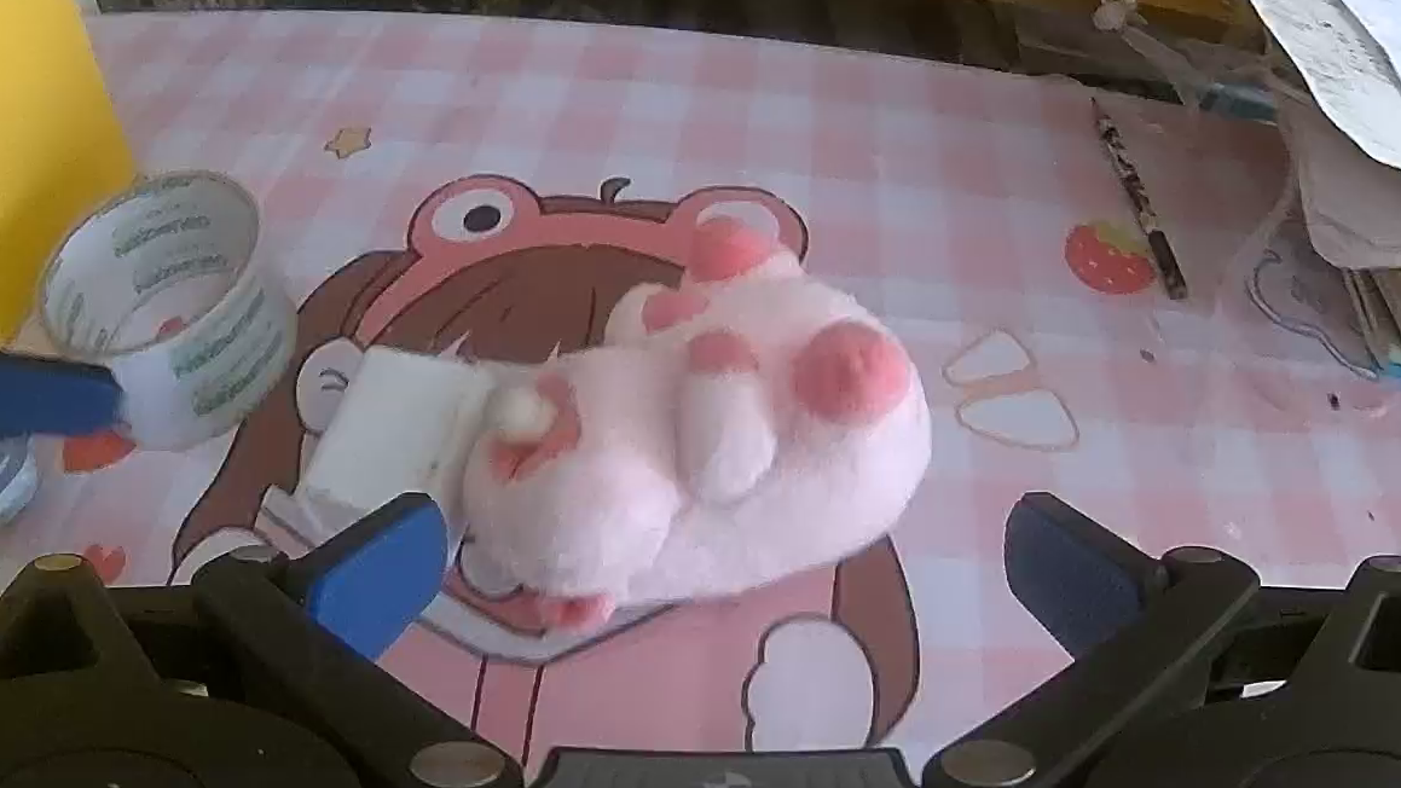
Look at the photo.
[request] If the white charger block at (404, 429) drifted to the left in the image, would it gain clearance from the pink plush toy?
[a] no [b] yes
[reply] [b] yes
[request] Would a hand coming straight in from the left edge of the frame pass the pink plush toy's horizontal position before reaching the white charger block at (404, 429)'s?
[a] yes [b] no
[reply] [b] no
